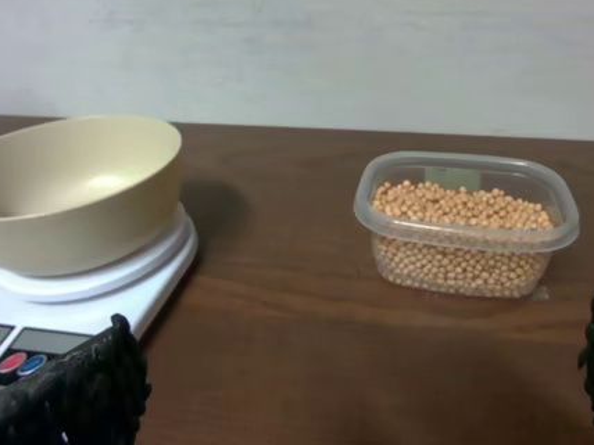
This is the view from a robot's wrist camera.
Query: Suppose the image were accidentally flipped left-to-right. On which side of centre would the white scale at column 11, row 319 then be, right or left?
A) left
B) right
Result: B
Query: If this photo were printed and then turned round through a half circle, which side would the white scale at column 11, row 319 be on, left or right?
A) right
B) left
Result: A
Query: To get the bowl at column 54, row 197 out of the picture by the shortest sideways route, do I slide it left or right?
A) right
B) left
Result: B
